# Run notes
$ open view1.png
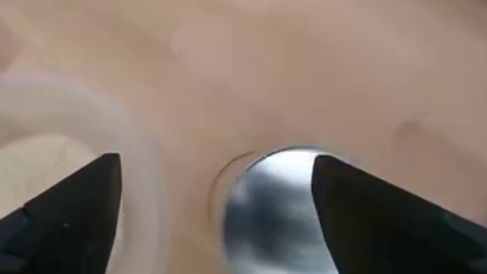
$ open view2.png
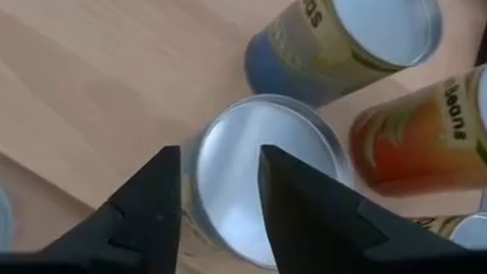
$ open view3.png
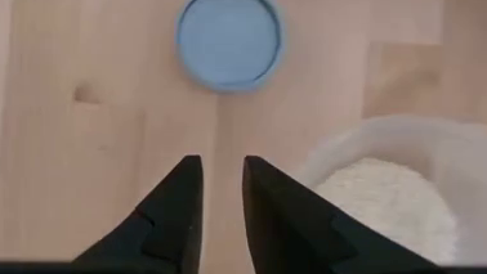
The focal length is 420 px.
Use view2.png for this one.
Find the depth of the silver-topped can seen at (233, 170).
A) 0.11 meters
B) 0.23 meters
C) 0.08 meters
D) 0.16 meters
D)
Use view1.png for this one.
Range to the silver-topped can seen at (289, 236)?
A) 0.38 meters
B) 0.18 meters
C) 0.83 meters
B)
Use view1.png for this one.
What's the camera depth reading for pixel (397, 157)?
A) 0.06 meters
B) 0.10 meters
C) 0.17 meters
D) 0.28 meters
D)
